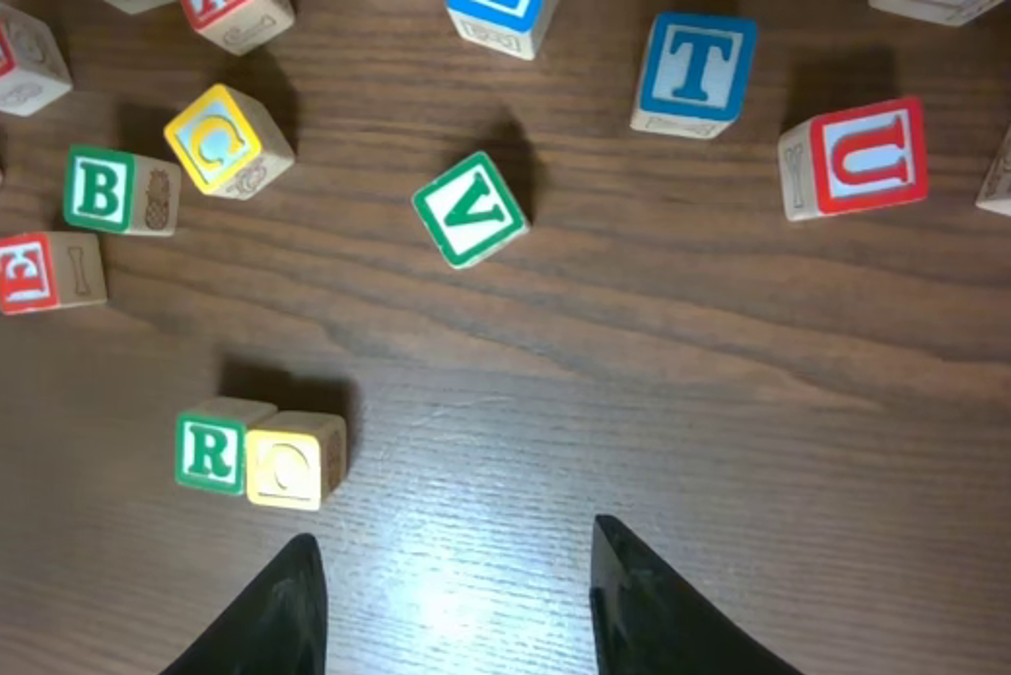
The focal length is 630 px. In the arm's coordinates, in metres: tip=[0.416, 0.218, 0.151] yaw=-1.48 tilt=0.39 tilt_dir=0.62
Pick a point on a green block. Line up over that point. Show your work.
Green block: at (469, 211)
Where the gripper would land: (522, 401)
Offset right in the image ≈ -0.017 m
Offset up in the image ≈ 0.070 m
Image right, in the arm's axes = (cos(yaw), sin(yaw)) = (cos(-1.48), sin(-1.48)) = (0.091, -0.996)
Image up, in the arm's axes = (-sin(yaw), cos(yaw)) = (0.996, 0.091)
Move = offset right * image right + offset up * image up = -0.017 * (0.091, -0.996) + 0.070 * (0.996, 0.091) = (0.068, 0.023) m
New position = tip + move = (0.416, 0.218) + (0.068, 0.023) = (0.484, 0.241) m
Length of the move = sqrt(0.068^2 + 0.023^2) = 0.072 m
Lined up already (within 0.02 m)? 0.072 >= 0.02, so no
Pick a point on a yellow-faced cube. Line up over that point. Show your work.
Yellow-faced cube: at (296, 444)
Where the gripper would land: (522, 401)
Offset right in the image ≈ -0.082 m
Offset up in the image ≈ -0.015 m
Image right, in the arm's axes = (cos(yaw), sin(yaw)) = (cos(-1.48), sin(-1.48)) = (0.091, -0.996)
Image up, in the arm's axes = (-sin(yaw), cos(yaw)) = (0.996, 0.091)
Move = offset right * image right + offset up * image up = -0.082 * (0.091, -0.996) + (-0.015) * (0.996, 0.091) = (-0.022, 0.080) m
New position = tip + move = (0.416, 0.218) + (-0.022, 0.080) = (0.394, 0.298) m
Length of the move = sqrt((-0.022)^2 + 0.080^2) = 0.083 m
Lined up already (within 0.02 m)? 0.083 >= 0.02, so no
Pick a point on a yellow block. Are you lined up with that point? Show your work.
Yellow block: at (214, 142)
Where the gripper would land: (522, 401)
Offset right in the image ≈ -0.111 m
Offset up in the image ≈ 0.096 m
Image right, in the arm's axes = (cos(yaw), sin(yaw)) = (cos(-1.48), sin(-1.48)) = (0.091, -0.996)
Image up, in the arm's axes = (-sin(yaw), cos(yaw)) = (0.996, 0.091)
Move = offset right * image right + offset up * image up = -0.111 * (0.091, -0.996) + 0.096 * (0.996, 0.091) = (0.086, 0.119) m
New position = tip + move = (0.416, 0.218) + (0.086, 0.119) = (0.502, 0.337) m
Length of the move = sqrt(0.086^2 + 0.119^2) = 0.147 m
Lined up (within 0.02 m)? 0.147 >= 0.02, so no
